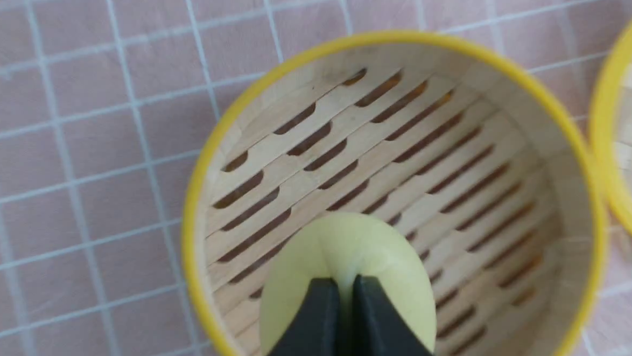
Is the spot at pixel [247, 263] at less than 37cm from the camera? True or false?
true
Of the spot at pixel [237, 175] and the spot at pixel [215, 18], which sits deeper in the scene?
the spot at pixel [215, 18]
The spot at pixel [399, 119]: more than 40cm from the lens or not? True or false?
false
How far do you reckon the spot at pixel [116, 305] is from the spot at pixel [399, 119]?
20.1cm
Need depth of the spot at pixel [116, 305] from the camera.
29.4cm
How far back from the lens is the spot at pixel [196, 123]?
30.7cm
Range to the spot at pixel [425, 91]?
27.6cm
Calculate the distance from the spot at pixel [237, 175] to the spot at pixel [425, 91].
11.6cm
